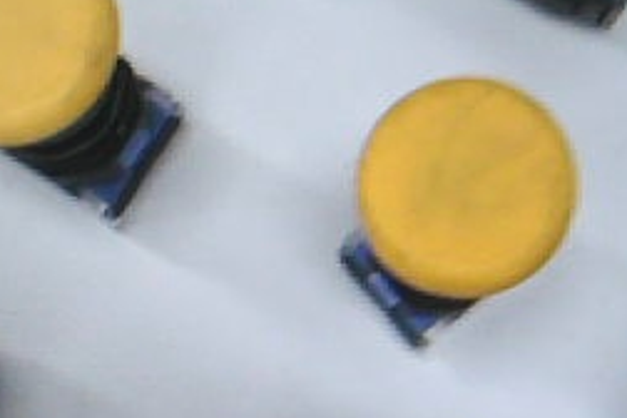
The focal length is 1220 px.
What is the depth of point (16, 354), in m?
0.274
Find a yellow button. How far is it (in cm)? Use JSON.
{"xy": [469, 165], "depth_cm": 20.8}
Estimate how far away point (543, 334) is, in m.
0.280
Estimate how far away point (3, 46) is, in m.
0.208
